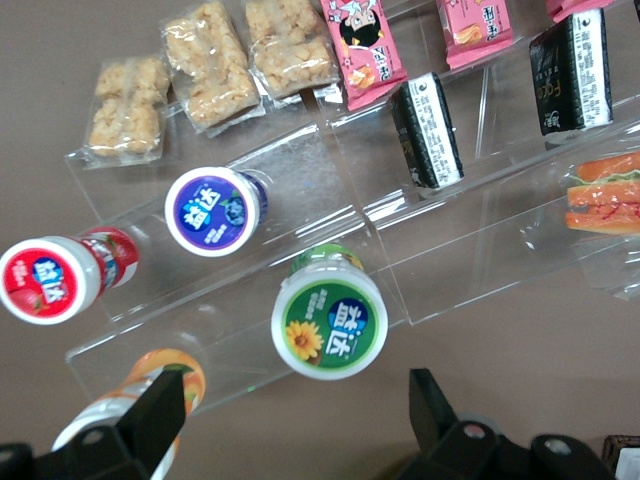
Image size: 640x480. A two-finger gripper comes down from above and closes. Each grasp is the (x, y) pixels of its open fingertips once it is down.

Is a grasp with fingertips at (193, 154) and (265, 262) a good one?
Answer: No

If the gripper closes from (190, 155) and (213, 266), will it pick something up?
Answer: Yes

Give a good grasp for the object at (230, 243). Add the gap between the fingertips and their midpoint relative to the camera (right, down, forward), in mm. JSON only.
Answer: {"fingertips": [[203, 155], [216, 262]], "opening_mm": 73, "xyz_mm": [-78, -21, 262]}

